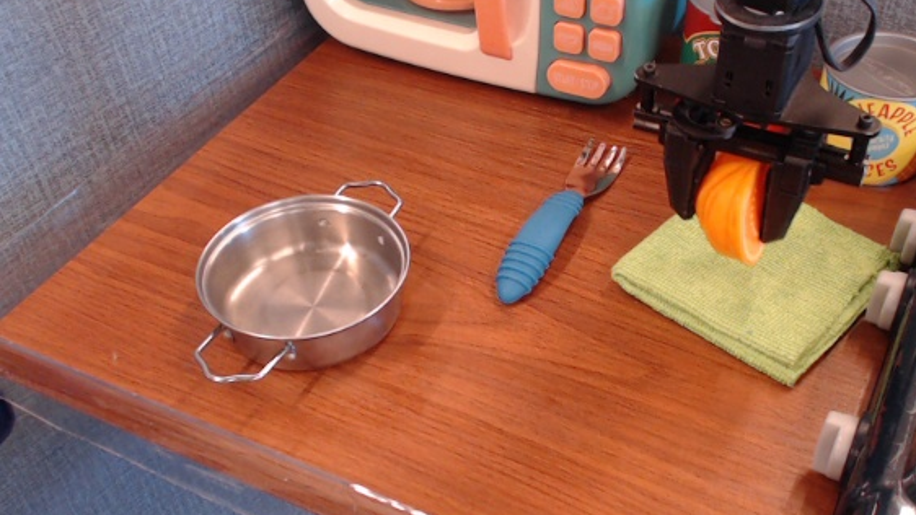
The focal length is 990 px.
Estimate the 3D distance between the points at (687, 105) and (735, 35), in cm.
4.8
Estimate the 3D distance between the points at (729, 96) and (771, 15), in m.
0.043
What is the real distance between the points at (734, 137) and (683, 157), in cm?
2.3
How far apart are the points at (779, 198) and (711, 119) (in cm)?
4.6
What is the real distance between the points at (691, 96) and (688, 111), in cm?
1.1
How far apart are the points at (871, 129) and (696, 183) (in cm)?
8.6
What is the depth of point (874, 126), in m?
0.397
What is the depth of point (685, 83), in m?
0.423
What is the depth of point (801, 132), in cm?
42.5
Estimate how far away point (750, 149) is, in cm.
42.7
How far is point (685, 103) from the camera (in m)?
0.431
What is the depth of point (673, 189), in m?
0.452
